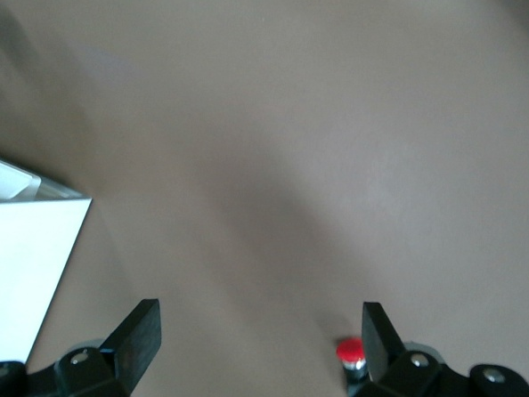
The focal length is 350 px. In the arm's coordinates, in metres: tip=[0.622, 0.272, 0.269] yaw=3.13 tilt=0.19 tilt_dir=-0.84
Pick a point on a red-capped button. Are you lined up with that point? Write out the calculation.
Red-capped button: pixel (351, 352)
Where the gripper would land: (304, 236)
Gap right in the picture ≈ 0.054 m
Gap up in the picture ≈ -0.130 m
Picture right, in the arm's axes = (cos(yaw), sin(yaw)) = (cos(3.13), sin(3.13)) = (-1.000, 0.012)
Picture up, in the arm's axes = (-sin(yaw), cos(yaw)) = (-0.012, -1.000)
Move = gap right · picture right + gap up · picture up = 0.054 · (-1.000, 0.012) + (-0.130) · (-0.012, -1.000) = (-0.052, 0.131) m
Goal = tip + move = (0.622, 0.272) + (-0.052, 0.131) = (0.570, 0.403) m
Length of the move = √((-0.052)² + 0.131²) = 0.141 m
Lined up (within 0.02 m)? 0.141 ≥ 0.02, so no
